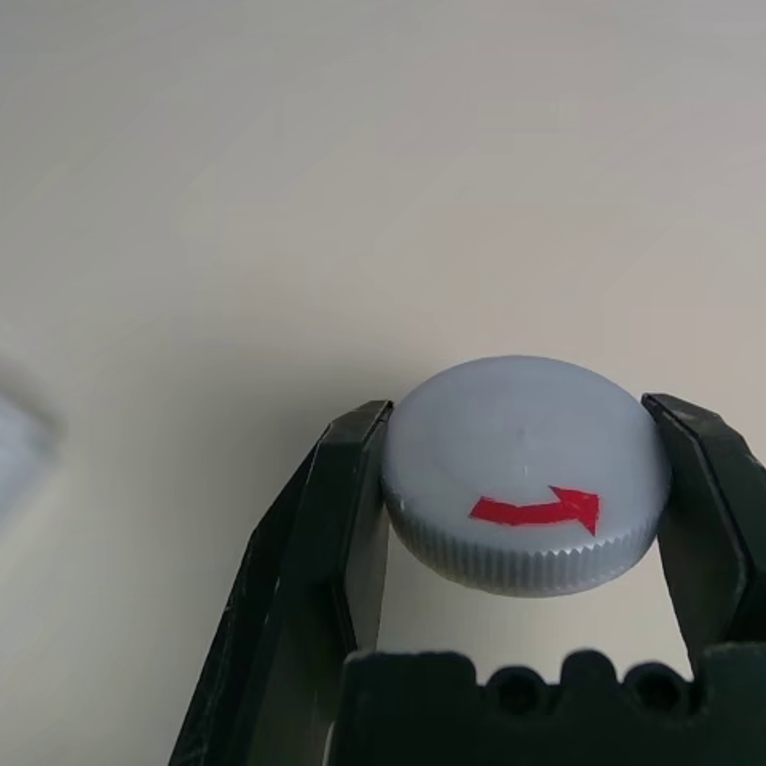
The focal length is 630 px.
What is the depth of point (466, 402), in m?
0.12
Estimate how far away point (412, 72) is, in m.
0.33
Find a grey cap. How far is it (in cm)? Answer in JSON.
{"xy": [525, 474], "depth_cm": 10.5}
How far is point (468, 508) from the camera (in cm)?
10.0
